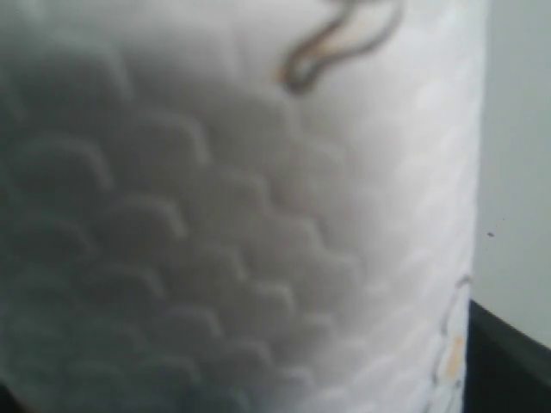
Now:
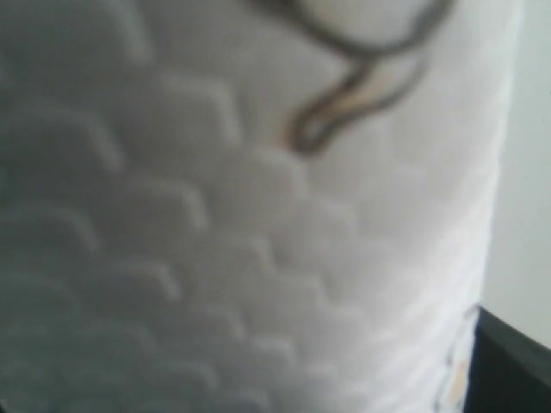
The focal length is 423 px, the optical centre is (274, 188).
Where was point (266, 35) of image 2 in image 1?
out of view
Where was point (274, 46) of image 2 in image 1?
out of view
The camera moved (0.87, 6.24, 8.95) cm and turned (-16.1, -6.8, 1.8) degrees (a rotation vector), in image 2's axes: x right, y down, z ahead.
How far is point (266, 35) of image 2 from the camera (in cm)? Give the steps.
Same point in image 1: out of view, so can't triangulate
Depth by eye ~ 4.5 cm
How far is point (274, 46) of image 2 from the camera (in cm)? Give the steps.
Same point in image 1: out of view, so can't triangulate
Depth by eye ~ 4.5 cm
